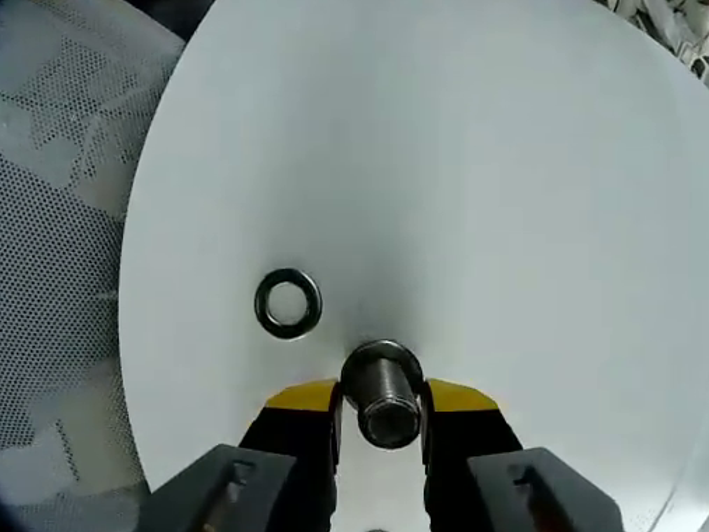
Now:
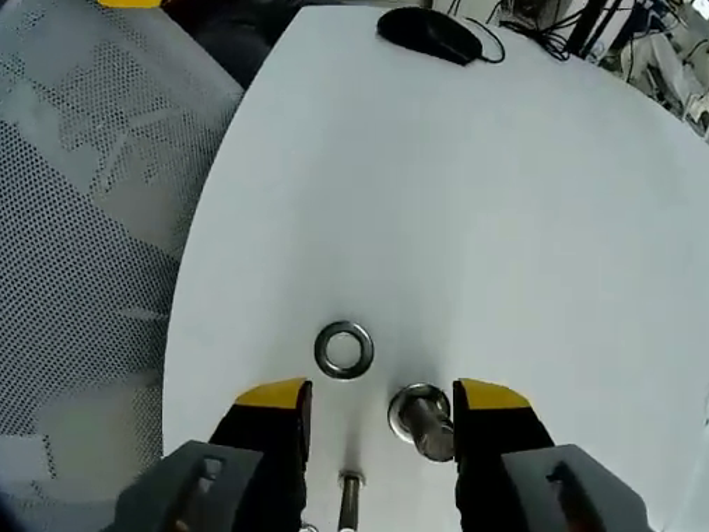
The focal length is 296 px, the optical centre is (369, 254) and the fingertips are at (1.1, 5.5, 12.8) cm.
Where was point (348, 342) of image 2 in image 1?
[292, 293]
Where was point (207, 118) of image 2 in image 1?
[148, 79]
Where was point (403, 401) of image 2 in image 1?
[361, 362]
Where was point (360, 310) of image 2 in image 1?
[304, 253]
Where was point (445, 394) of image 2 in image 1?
[415, 355]
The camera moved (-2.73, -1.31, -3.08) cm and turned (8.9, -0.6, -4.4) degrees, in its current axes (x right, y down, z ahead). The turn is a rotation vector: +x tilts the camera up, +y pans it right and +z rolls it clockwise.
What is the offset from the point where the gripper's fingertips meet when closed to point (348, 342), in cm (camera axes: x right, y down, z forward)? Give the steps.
Match in image 1: (292, 293)
Lens distortion: small
Without the rotation = (292, 293) rotated by (-8.9, 0.6, 4.4) degrees = (288, 335)
Shift in x = 288 - 348 = -60 px
Pixels from centre = 288 - 369 = -81 px
Depth = (focal length * move right - pixels from centre * move ahead) / shift = (296 * (-2.73) - (-81) * (-3.08)) / (-60) = (-808.08 - 249.48) / (-60) = -1057.56 / (-60) = 17.6 cm
Right of the camera: about -1.3 cm
Down from the camera: about 5.5 cm
Offset = (right, down, depth) - fingertips = (-1.3, 5.5, 17.6) - (1.1, 5.5, 12.8) = (-2.4, 0.0, 4.8) cm
Is that point where the fingertips would close? no
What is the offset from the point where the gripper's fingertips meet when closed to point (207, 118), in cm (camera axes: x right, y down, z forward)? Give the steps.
Match in image 1: (148, 79)
Lens distortion: too large to triangulate
Depth by eye: about 21.8 cm
Right of the camera: about -14.6 cm
Down from the camera: about -12.3 cm
Offset = (right, down, depth) - fingertips = (-14.6, -12.3, 21.8) - (1.1, 5.5, 12.8) = (-15.7, -17.8, 9.0) cm
Is that point where the fingertips would close? no
